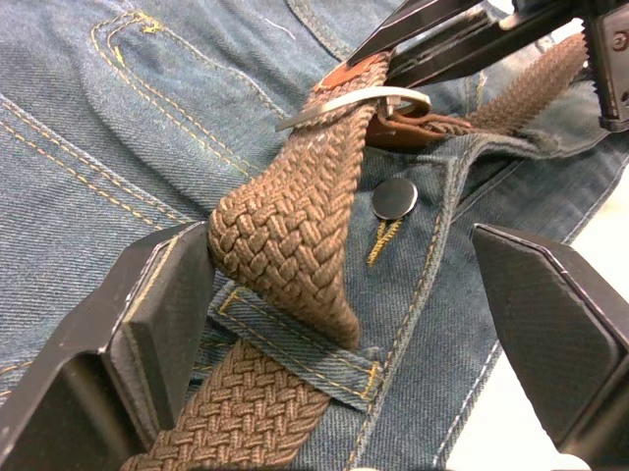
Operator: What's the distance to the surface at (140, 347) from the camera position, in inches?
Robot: I'd estimate 2.4 in.
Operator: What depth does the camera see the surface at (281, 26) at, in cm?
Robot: Roughly 22.0 cm from the viewpoint.
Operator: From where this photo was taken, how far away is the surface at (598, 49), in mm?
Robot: Looks like 142 mm.
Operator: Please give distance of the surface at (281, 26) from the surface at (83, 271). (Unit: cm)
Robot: They're about 17.2 cm apart.
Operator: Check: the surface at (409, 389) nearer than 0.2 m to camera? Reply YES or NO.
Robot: YES
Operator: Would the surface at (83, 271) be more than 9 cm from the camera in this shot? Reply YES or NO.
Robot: YES
